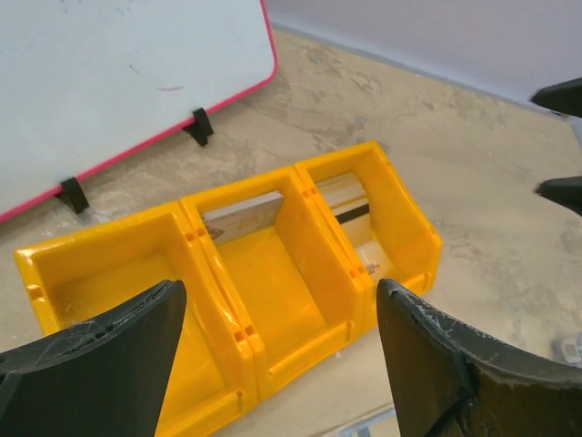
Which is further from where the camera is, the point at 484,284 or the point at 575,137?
the point at 575,137

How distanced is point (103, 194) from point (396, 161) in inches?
15.17

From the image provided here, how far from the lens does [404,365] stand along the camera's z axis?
0.359 feet

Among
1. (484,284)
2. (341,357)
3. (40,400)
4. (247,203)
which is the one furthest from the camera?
(484,284)

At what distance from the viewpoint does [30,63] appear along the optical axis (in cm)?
31.0

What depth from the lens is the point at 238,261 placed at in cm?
40.5

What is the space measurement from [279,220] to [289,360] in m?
0.15

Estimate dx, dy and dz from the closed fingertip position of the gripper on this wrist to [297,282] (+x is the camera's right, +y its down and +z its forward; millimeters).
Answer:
(12, 42, 271)

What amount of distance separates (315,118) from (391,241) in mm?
205

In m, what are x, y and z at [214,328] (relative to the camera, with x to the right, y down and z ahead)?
(-0.063, 0.090, 0.321)

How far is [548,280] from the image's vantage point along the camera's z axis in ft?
1.89

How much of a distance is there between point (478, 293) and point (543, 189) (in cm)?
30.2

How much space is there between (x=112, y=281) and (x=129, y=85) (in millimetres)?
182

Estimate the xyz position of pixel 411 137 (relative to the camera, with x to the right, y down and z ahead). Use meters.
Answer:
(0.187, -0.126, 0.601)

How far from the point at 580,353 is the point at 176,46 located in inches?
23.52

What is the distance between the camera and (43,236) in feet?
1.14

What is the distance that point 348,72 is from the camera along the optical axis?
2.006 feet

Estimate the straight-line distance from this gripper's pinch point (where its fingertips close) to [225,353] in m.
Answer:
0.20

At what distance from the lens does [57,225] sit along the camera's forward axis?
0.36 metres

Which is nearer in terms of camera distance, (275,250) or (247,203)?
(247,203)

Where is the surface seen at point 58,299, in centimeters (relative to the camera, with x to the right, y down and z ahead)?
(-19.2, 6.7, 32.4)

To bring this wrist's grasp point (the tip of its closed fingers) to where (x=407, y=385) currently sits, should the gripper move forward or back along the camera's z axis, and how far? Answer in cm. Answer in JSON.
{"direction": "back", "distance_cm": 4.3}

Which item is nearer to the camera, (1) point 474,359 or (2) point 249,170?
(1) point 474,359

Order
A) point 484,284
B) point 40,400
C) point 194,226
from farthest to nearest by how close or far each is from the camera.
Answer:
1. point 484,284
2. point 194,226
3. point 40,400

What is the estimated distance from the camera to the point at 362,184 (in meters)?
0.46

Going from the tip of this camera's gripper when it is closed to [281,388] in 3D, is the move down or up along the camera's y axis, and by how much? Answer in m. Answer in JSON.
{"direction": "down", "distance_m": 0.121}

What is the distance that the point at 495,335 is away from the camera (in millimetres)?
491
